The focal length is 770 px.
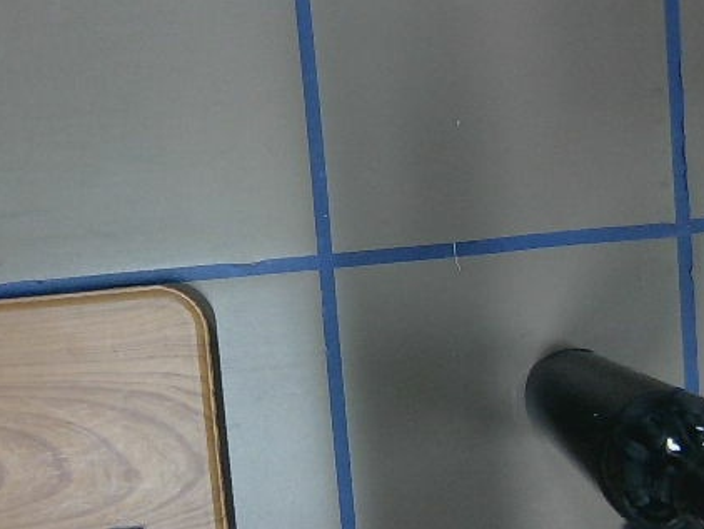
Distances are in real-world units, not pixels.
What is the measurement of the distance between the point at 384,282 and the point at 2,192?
261 mm

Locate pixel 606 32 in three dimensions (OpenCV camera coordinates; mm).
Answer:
(168, -153, 516)

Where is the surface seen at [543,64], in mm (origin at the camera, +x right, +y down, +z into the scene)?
(126, -132, 515)

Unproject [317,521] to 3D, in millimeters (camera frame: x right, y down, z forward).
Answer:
(-23, 176, 527)

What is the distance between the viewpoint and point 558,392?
0.468 metres

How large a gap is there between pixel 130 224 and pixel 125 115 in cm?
7.2

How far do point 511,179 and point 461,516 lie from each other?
0.761 feet

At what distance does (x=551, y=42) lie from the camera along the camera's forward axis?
0.515 metres

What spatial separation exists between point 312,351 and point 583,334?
0.600ft

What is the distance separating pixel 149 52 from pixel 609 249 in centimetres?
33.3

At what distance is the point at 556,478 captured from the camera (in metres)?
0.534

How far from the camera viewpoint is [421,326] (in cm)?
52.2

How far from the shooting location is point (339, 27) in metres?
0.507

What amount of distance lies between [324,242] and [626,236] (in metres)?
0.203

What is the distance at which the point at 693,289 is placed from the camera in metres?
0.531

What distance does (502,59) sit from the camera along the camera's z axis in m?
0.514

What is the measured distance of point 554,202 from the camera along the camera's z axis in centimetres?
52.2

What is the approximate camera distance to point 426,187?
20.34 inches
